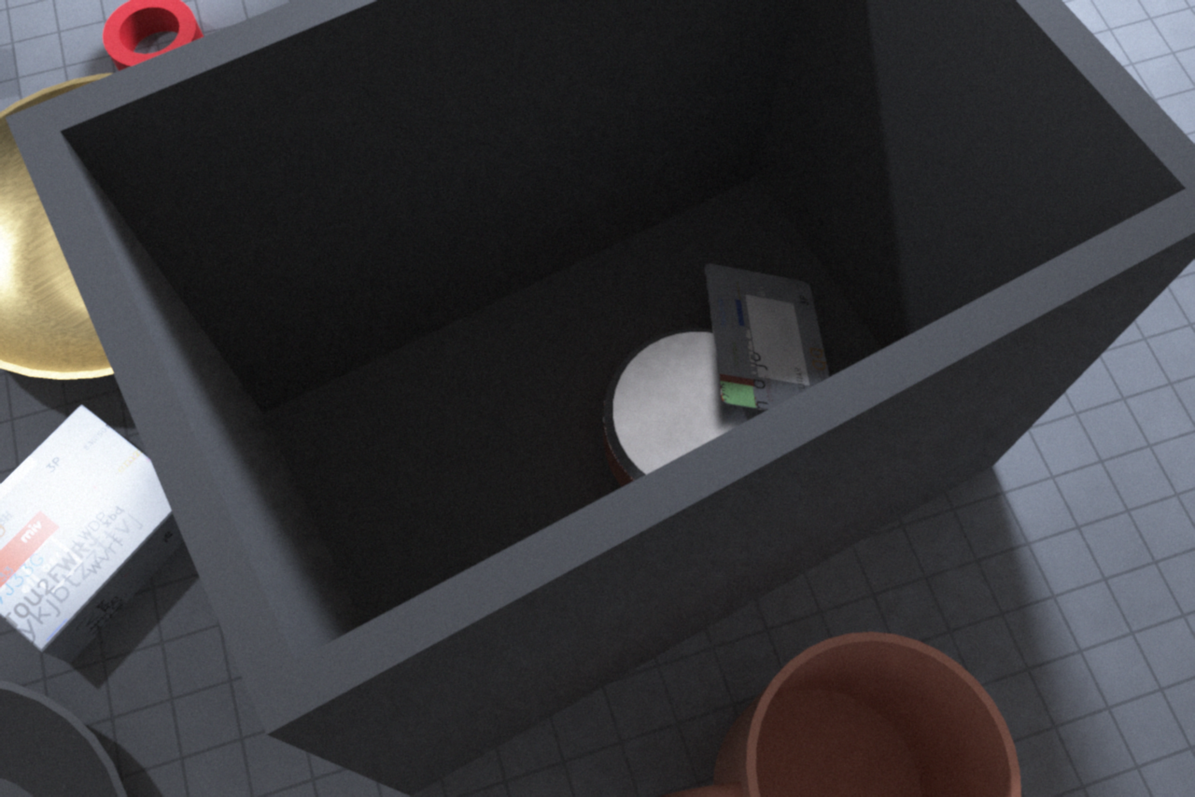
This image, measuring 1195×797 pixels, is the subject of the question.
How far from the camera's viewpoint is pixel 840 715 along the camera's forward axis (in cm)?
47.0

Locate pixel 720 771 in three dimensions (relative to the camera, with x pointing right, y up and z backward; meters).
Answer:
(0.049, -0.147, -0.440)

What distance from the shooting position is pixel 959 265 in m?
0.444

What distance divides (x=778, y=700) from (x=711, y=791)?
108mm

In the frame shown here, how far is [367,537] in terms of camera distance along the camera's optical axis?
1.645ft

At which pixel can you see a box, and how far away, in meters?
(79,535), 0.475 meters

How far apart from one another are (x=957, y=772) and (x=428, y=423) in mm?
271

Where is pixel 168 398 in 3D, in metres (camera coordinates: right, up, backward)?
(-0.113, 0.000, -0.292)

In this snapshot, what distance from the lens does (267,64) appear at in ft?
1.131

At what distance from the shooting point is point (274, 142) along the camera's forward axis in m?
0.375

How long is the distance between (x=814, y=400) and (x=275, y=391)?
0.302m

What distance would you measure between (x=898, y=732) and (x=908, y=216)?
0.215 m

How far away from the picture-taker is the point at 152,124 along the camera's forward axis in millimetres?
341

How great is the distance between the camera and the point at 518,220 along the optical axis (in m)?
0.496

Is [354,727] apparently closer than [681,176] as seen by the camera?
Yes

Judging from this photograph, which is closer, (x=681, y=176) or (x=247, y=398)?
(x=247, y=398)

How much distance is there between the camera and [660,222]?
56.7 cm

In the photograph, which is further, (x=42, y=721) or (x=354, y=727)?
(x=42, y=721)
